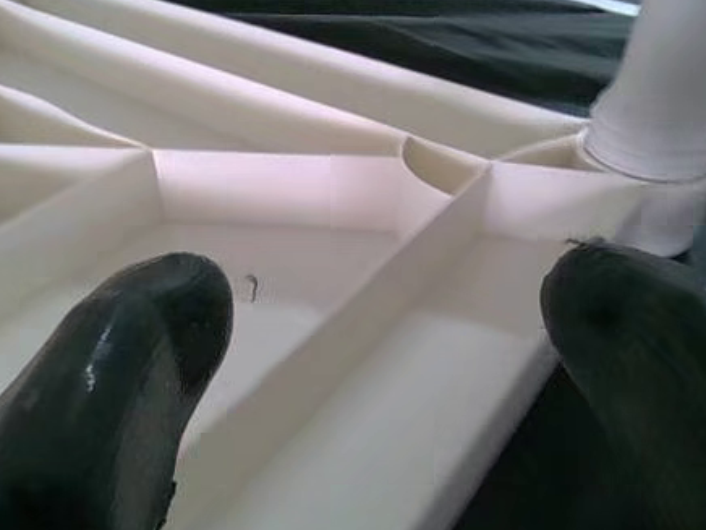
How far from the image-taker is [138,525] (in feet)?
0.227

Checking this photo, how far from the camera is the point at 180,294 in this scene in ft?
0.278

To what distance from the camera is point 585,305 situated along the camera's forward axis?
9.0 centimetres

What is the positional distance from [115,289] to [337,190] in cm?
19.9

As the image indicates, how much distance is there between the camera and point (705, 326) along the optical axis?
70 mm

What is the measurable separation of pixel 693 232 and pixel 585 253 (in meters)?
0.220

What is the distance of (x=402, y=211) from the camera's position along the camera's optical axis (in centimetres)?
27.5

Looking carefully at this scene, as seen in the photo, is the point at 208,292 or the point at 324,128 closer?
the point at 208,292

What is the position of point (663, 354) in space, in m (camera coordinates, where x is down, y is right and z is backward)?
(0.010, 0.034, -0.074)

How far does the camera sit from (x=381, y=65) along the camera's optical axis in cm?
36.7

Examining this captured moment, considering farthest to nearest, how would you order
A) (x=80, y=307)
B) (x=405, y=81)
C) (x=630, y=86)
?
(x=405, y=81)
(x=630, y=86)
(x=80, y=307)

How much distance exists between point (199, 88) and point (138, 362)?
313mm

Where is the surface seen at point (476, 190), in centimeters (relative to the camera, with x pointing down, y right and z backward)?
(-3.0, 5.0, -26.7)

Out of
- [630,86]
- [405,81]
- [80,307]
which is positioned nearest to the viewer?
[80,307]

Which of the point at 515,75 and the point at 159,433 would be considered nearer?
the point at 159,433

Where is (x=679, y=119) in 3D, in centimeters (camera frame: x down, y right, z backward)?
(-5.5, 12.3, -25.0)

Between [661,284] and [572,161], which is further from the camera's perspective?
[572,161]

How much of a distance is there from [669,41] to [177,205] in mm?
204

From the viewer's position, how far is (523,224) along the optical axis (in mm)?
273

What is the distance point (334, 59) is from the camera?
377 mm

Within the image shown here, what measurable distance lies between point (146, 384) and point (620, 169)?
24.1cm

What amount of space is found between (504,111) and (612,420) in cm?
25.9

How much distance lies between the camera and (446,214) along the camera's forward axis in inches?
9.72
